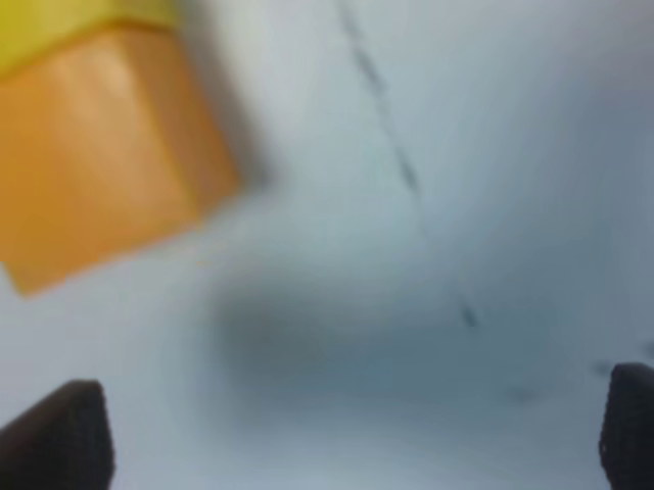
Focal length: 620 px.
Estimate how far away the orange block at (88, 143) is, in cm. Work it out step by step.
True size ≈ 4.1 cm
Opposite edges: (52, 54), (132, 249)
Apparent size = √((132 − 52)² + (249 − 54)²) = 211 px
Distance = focal length × true size ÷ apparent size = 620 × 4.1 ÷ 211 = 12.0 cm
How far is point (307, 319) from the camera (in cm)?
16.0
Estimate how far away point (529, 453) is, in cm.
16.7
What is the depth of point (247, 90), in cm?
14.4
